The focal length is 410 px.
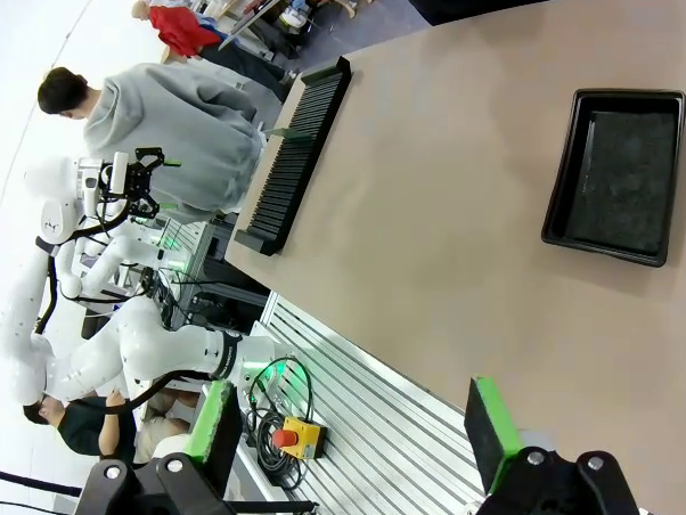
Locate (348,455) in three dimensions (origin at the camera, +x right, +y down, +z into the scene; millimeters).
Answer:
(11, 391, 746)

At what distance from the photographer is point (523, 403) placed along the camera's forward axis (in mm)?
375

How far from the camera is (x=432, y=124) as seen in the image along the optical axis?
2.027 ft

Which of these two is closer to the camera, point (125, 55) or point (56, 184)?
point (56, 184)

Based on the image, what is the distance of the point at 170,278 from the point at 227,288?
0.306 metres

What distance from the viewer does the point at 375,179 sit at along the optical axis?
69.3 centimetres

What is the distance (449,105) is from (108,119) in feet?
3.988

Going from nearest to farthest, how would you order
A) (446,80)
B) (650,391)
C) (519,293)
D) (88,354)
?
(650,391)
(519,293)
(446,80)
(88,354)

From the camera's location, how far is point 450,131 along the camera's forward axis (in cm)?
58.2

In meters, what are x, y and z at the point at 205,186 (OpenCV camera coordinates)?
(-0.560, -0.294, 1.593)

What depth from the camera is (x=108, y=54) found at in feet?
11.893

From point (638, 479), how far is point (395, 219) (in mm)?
480

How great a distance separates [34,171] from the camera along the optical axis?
0.647m

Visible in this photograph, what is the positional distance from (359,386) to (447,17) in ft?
2.478

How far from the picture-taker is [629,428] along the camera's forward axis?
0.279 m

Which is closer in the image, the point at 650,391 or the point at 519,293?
the point at 650,391

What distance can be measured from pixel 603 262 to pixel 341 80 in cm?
70.5

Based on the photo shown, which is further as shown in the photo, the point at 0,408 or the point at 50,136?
the point at 50,136

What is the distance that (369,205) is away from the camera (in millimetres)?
681

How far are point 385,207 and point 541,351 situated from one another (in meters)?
0.349

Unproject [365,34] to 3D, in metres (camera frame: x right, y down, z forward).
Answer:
(0.173, -1.722, 2.840)

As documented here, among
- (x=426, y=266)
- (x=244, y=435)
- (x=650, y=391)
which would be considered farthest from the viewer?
(x=244, y=435)

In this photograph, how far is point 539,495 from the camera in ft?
0.256
